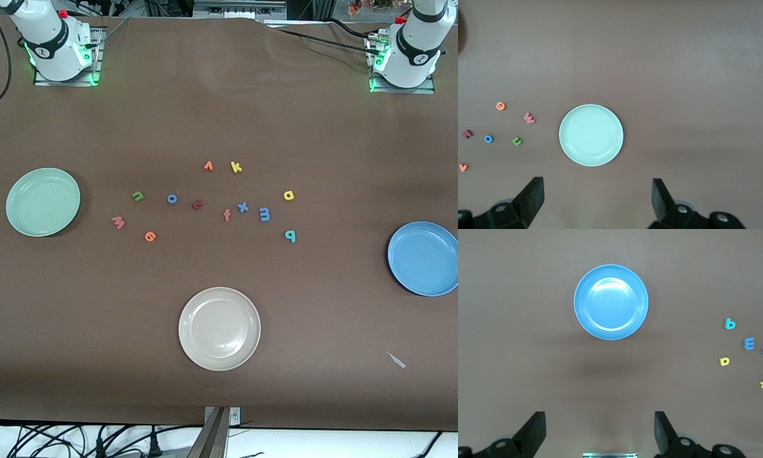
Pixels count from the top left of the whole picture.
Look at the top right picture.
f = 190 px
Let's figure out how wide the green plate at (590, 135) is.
7.9 in
